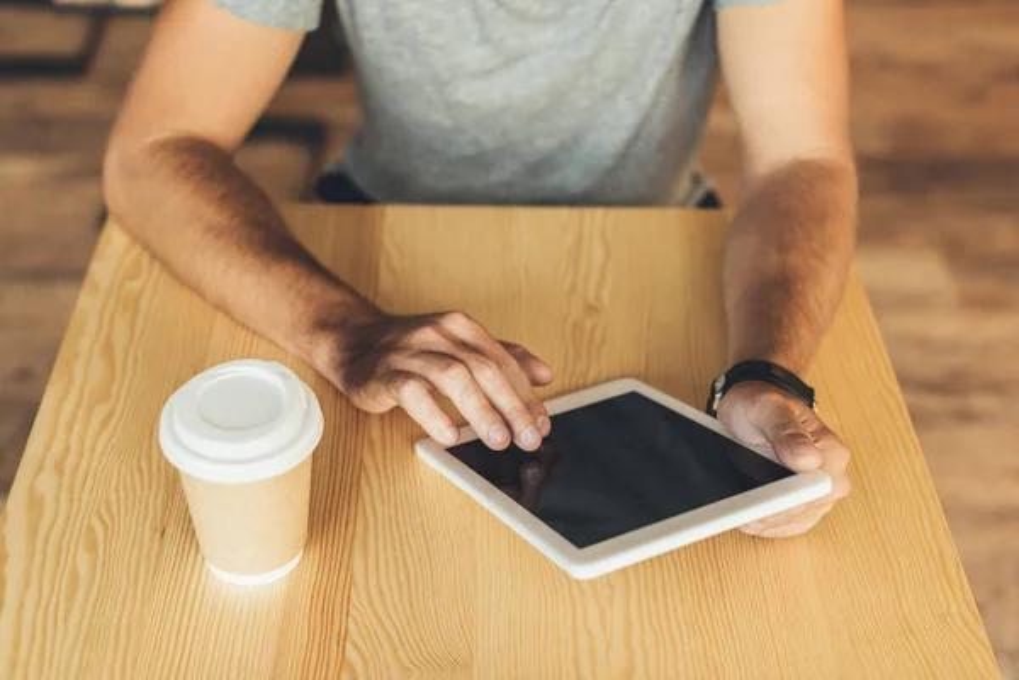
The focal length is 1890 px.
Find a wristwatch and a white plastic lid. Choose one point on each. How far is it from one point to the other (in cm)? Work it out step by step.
Wristwatch: at (760, 376), depth ≈ 125.4 cm
White plastic lid: at (240, 422), depth ≈ 106.1 cm
Offset across the image ≈ 31.8 cm
Depth offset = 125.4 - 106.1 = 19.3 cm
Straight-line distance = sqrt(offset across the image^2 + depth offset^2) = sqrt(31.8^2 + 19.3^2) = 37.2 cm
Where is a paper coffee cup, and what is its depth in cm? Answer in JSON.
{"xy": [245, 464], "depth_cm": 104.8}
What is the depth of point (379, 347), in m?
1.266
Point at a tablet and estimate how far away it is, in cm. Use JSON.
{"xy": [624, 478], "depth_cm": 116.9}
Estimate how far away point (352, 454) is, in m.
1.232
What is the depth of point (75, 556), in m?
1.148
